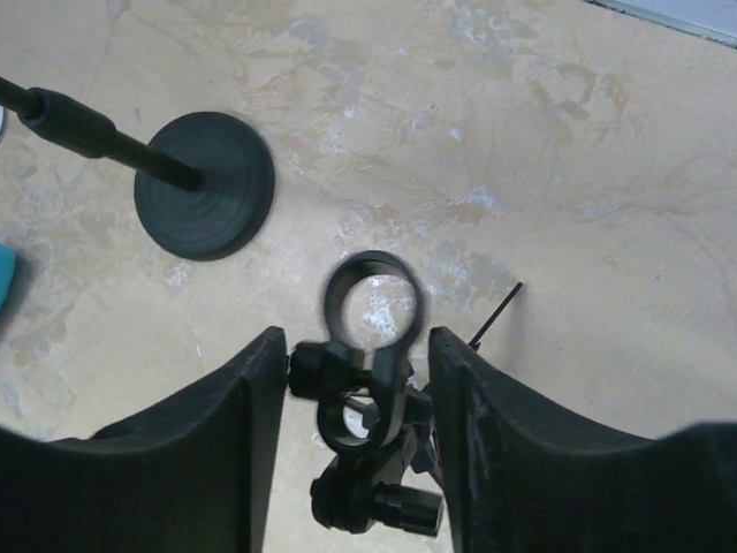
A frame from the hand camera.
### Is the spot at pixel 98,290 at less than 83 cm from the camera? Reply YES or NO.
YES

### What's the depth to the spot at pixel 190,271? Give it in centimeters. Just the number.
37.0

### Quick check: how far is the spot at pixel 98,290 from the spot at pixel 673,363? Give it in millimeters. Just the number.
403

